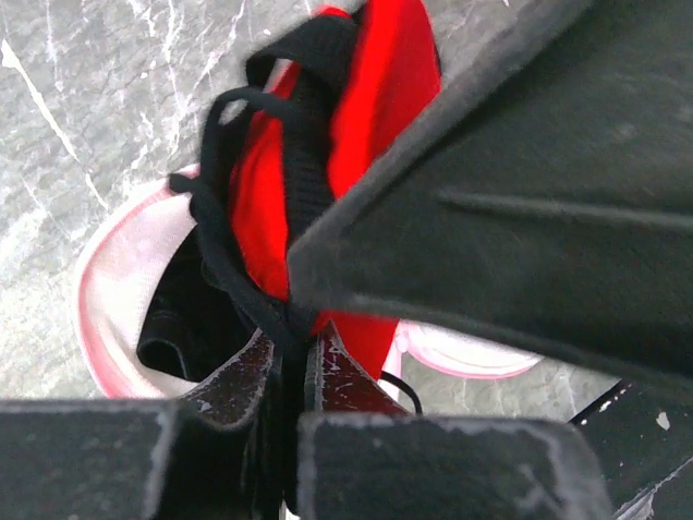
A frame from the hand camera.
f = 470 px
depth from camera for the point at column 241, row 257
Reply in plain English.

The depth is 12.7cm.

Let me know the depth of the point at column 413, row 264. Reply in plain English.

The point at column 413, row 264 sits about 7.9cm away.

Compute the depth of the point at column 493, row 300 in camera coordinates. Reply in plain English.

About 7.6cm.

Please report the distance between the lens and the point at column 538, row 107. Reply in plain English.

I'd say 6.6cm.

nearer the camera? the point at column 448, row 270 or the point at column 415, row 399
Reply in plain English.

It's the point at column 448, row 270.

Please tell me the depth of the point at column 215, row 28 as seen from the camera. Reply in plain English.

The depth is 33.6cm.

